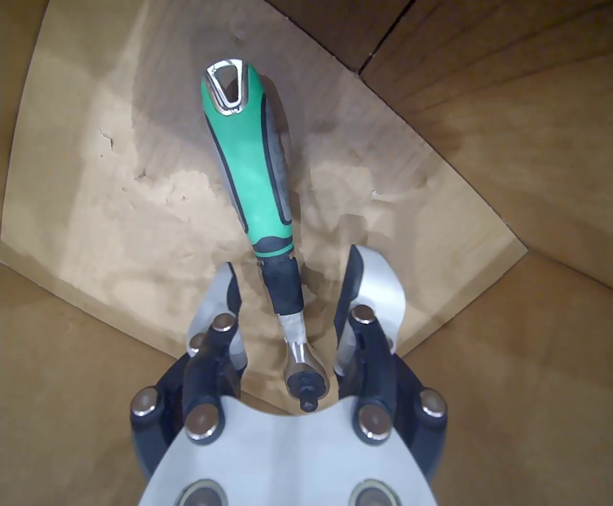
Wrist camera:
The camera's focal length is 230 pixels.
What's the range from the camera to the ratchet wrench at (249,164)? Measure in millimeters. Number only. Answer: 100
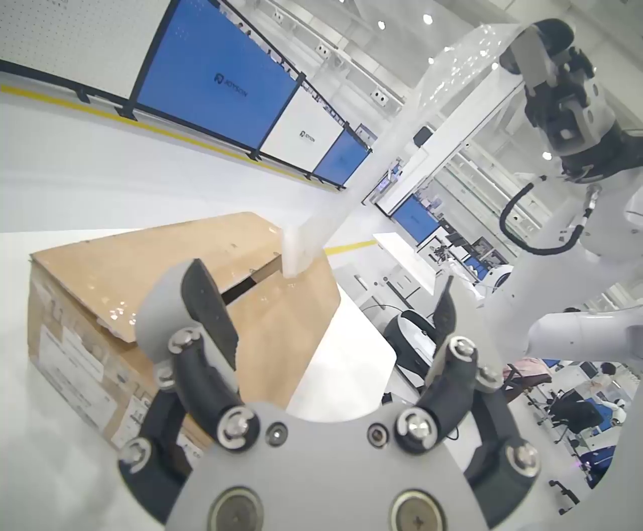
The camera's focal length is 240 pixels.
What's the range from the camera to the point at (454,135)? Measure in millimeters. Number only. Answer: 4883
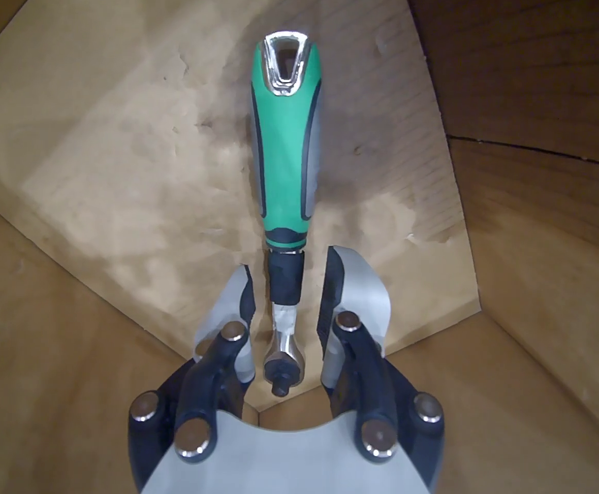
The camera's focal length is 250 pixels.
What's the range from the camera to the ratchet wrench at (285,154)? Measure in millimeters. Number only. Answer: 105
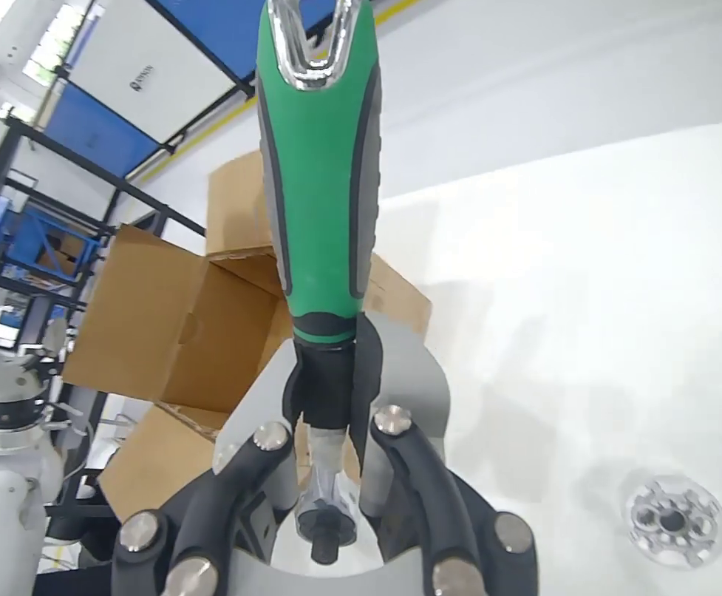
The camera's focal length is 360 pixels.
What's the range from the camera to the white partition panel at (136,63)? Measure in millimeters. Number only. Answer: 2640
